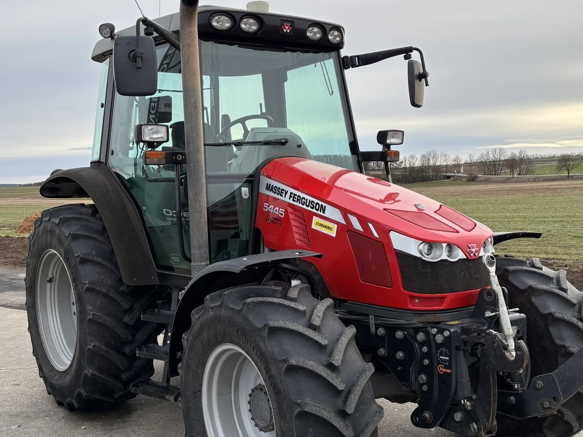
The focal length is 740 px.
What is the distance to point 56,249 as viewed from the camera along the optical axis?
559 centimetres

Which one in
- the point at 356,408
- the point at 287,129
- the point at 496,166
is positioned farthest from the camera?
the point at 496,166

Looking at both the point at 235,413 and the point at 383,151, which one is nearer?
the point at 235,413

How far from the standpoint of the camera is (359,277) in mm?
3953

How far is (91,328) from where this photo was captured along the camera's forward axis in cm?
511

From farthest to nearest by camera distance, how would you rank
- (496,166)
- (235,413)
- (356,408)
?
(496,166)
(235,413)
(356,408)

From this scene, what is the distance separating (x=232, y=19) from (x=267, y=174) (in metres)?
0.98

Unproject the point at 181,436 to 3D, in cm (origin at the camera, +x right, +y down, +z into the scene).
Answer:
(-77, 153, 512)

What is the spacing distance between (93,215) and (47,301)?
1058 mm

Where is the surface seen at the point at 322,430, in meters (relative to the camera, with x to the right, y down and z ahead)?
(0.14, 0.93, 3.23)

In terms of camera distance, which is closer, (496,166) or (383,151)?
(383,151)

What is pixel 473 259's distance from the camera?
156 inches

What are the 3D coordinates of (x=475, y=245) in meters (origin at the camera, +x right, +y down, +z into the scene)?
(0.97, 0.15, 3.97)

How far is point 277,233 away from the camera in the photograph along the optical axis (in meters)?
4.40

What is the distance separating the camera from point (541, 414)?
148 inches

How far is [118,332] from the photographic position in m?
5.15

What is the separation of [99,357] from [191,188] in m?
1.58

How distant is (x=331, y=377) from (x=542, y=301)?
1671mm

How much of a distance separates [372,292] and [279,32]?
1862mm

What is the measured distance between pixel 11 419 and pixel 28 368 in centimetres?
166

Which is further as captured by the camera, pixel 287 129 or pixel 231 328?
pixel 287 129

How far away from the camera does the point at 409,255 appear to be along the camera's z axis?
3.79 m

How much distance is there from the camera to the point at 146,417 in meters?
5.57
